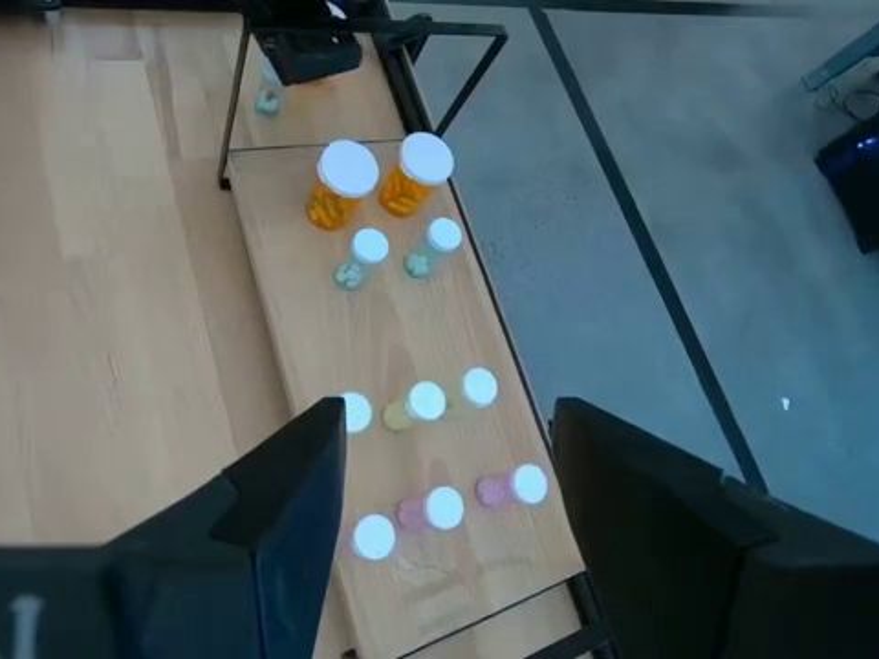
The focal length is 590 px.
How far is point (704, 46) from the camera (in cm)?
252.6
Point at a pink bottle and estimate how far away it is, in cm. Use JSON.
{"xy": [517, 486], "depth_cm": 40.3}
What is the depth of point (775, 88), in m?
2.623
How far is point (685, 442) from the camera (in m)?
1.803
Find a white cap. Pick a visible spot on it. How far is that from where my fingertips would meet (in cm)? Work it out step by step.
Where the fingertips would meet: at (440, 423), depth ≈ 10.9 cm
White cap: at (427, 156), depth ≈ 46.9 cm
Ahead = object depth - fingertip depth = 46.9 - 10.9 = 36.0 cm
Right of the fingertips ≈ 2.5 cm
Down from the fingertips ≈ -15.0 cm
Distance = √(ahead² + right² + down²) = √(36.0² + 2.5² + (-15.0)²) = 39.1 cm
